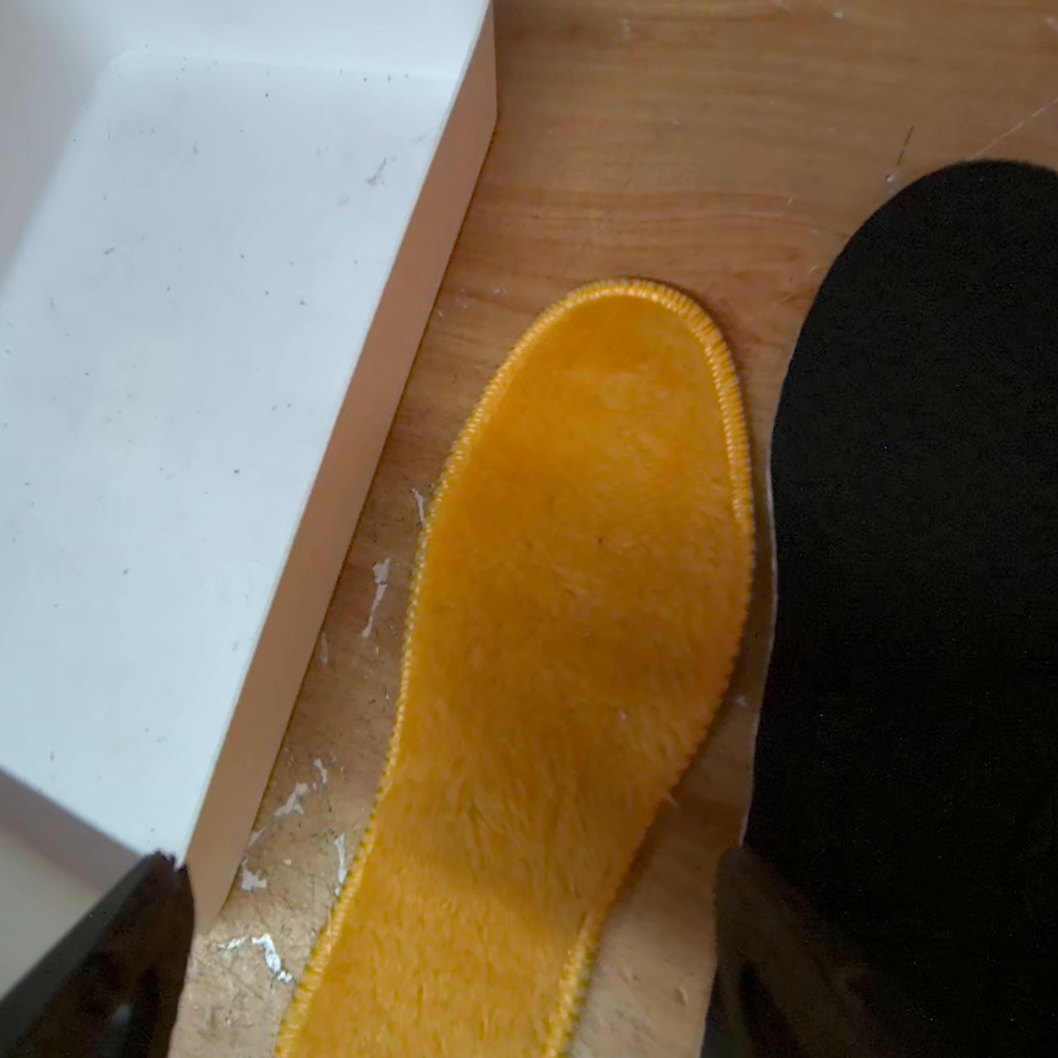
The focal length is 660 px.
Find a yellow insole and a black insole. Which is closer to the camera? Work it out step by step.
Yellow insole: at (587, 547), depth: about 16.8 cm
Black insole: at (993, 511), depth: about 14.2 cm
Compare the depths: 14.2 < 16.8
Closer: black insole
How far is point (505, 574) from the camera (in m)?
0.17
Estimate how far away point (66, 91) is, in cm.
24.7
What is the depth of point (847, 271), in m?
0.16
